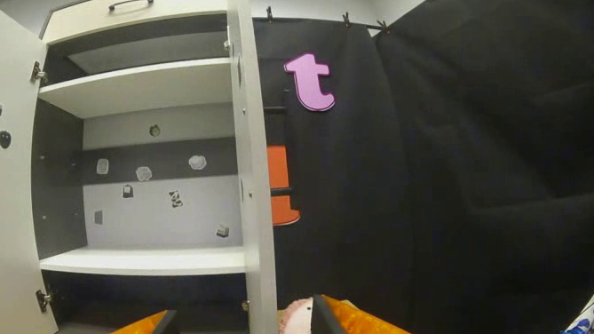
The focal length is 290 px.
1. Depth reading at the spot at (200, 256)?
A: 33 centimetres B: 59 centimetres
B
2. The spot at (339, 30) or the spot at (471, 258): which one is farther away from the camera?
A: the spot at (339, 30) B: the spot at (471, 258)
A
3. What's the distance to the spot at (347, 22) from the camera position?
A: 52 centimetres B: 77 centimetres C: 115 centimetres D: 170 centimetres
C
4. Out of the spot at (428, 284) and the spot at (64, 176), which one is the farther away?
A: the spot at (64, 176) B: the spot at (428, 284)
B
